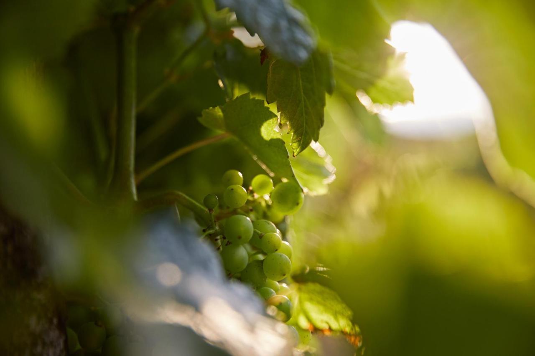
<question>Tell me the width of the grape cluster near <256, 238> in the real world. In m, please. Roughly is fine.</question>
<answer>Roughly 0.04m.</answer>
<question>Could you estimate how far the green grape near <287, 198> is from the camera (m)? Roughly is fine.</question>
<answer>Roughly 0.30m.</answer>
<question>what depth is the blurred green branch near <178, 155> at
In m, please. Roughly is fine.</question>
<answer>Roughly 0.34m.</answer>
